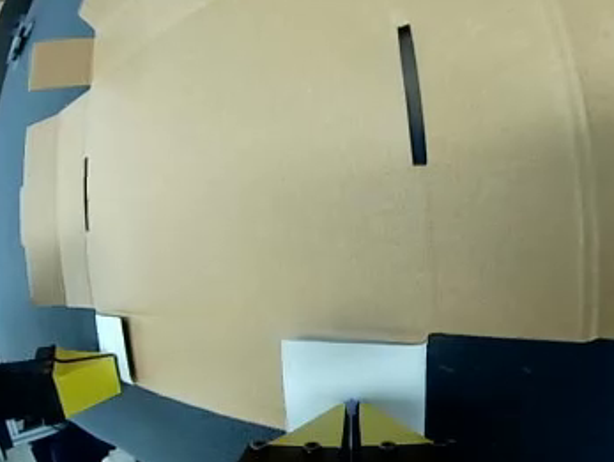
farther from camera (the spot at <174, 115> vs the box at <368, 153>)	The spot at <174, 115>.
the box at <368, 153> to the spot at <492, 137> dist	0.036m.
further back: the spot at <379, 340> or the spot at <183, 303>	The spot at <183, 303>.
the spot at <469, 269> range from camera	0.089m.
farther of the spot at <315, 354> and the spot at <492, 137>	The spot at <315, 354>.
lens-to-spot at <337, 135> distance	0.112m.
